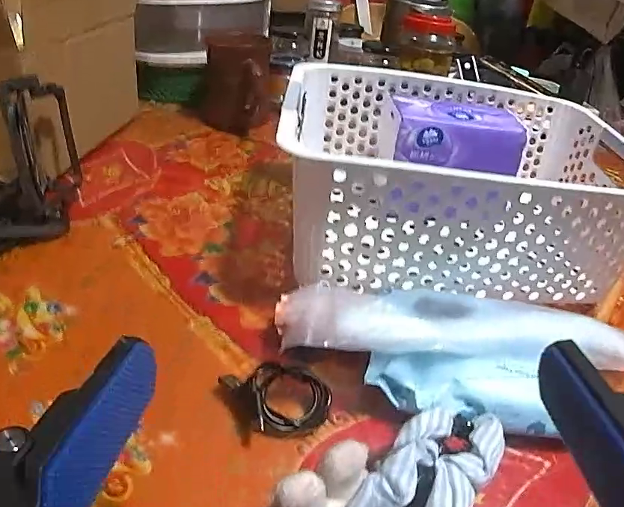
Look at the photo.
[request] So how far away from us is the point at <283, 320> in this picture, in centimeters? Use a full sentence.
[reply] Measured from the camera, the point at <283, 320> is 27.7 cm away.
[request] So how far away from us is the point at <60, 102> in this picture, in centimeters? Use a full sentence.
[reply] Measured from the camera, the point at <60, 102> is 37.2 cm away.
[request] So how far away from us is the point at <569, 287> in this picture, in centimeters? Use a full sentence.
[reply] Measured from the camera, the point at <569, 287> is 32.2 cm away.
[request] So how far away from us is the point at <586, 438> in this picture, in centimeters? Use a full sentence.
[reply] Measured from the camera, the point at <586, 438> is 7.9 cm away.
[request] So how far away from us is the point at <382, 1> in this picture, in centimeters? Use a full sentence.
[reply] Measured from the camera, the point at <382, 1> is 104.0 cm away.
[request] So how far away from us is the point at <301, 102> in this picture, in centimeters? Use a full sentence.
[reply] Measured from the camera, the point at <301, 102> is 35.7 cm away.
